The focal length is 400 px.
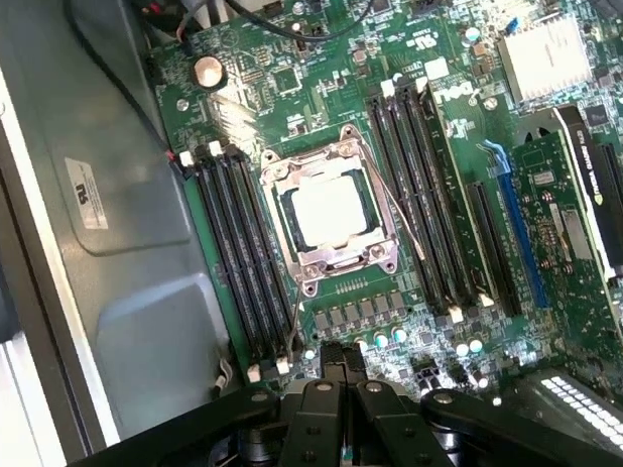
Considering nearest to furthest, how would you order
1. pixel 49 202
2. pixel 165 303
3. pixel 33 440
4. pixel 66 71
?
pixel 49 202, pixel 66 71, pixel 165 303, pixel 33 440

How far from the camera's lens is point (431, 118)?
0.789 ft

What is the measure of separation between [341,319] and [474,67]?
7.31 inches

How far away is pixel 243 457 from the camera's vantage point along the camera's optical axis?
9.4 centimetres

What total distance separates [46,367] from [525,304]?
263 millimetres

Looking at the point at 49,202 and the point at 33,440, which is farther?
the point at 33,440

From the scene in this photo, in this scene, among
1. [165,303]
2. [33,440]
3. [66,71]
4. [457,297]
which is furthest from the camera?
[33,440]

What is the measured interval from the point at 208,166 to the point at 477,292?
7.54 inches

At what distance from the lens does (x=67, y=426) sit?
0.401ft

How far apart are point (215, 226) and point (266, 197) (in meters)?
0.040

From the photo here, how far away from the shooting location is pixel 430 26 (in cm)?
25.8

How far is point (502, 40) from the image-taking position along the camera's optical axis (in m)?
0.247

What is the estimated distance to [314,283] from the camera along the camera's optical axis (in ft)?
0.876

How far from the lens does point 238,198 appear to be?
266 millimetres

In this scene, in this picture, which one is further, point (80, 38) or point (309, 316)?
point (309, 316)

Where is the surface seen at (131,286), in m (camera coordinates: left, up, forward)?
(0.082, -0.024, 0.179)

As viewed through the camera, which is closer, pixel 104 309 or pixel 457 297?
pixel 104 309

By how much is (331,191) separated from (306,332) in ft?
0.318

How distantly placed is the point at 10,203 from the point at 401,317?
0.220 meters

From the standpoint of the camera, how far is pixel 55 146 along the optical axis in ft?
0.508

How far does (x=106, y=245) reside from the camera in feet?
0.553

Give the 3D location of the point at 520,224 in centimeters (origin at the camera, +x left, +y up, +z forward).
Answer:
(-13.1, 0.6, 24.8)

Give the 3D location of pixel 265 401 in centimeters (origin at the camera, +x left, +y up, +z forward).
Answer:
(1.1, -4.2, 9.8)
